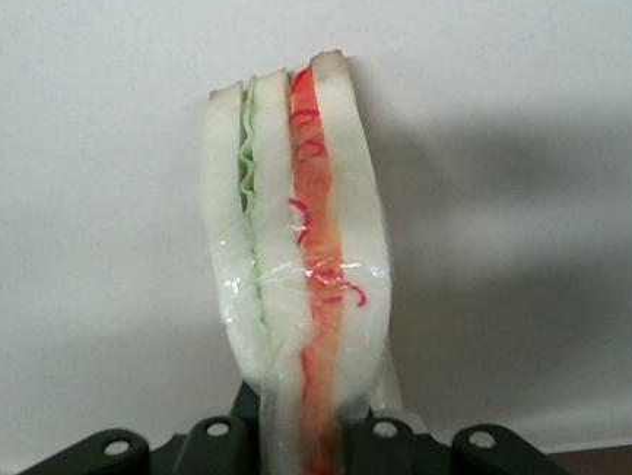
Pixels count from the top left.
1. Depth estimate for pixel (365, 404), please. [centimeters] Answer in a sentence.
From where the picture was taken, pixel (365, 404) is about 13.0 centimeters away.
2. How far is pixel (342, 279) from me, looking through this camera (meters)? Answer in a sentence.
Along the camera's viewing axis, pixel (342, 279) is 0.135 meters out.
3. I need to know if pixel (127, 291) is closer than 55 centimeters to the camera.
yes
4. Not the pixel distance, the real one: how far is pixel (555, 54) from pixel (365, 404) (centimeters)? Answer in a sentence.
Pixel (555, 54) and pixel (365, 404) are 13.6 centimeters apart.
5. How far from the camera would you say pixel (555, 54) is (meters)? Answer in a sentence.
Seen from the camera, pixel (555, 54) lies at a depth of 0.188 meters.
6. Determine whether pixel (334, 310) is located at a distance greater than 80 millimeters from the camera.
yes
